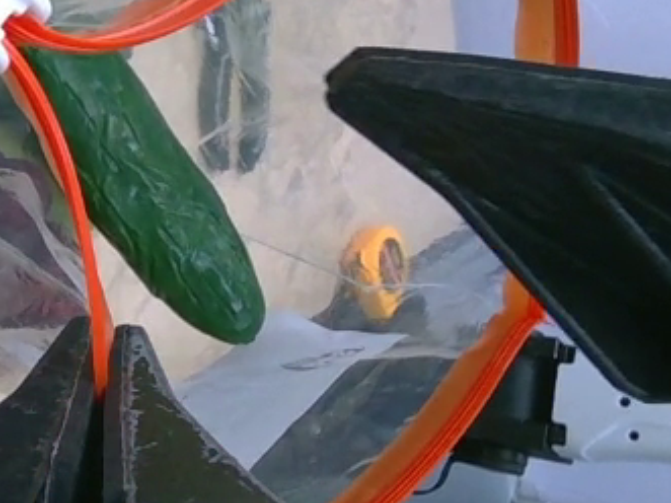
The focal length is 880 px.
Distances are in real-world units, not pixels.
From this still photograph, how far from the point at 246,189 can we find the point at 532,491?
0.536 meters

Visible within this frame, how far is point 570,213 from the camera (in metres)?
0.145

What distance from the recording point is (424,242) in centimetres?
75.9

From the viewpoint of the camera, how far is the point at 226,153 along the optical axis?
51.2 cm

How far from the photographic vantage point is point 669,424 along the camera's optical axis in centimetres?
52.4

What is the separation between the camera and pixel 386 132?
14.1cm

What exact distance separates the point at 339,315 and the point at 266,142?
14.9 cm

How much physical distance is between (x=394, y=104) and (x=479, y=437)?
1.483 feet

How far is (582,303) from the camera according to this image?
0.510ft

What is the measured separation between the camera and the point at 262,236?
1.806 ft

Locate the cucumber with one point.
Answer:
(151, 197)

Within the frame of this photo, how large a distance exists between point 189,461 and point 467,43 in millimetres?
787

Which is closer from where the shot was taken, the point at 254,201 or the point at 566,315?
the point at 566,315

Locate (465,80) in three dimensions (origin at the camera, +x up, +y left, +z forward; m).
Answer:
(0.024, -0.018, 0.129)

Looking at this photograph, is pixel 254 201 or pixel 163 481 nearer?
pixel 163 481

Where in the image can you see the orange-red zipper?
(80,236)

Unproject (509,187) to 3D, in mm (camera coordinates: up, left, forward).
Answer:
(10, -26, 143)

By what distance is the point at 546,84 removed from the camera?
12.7cm
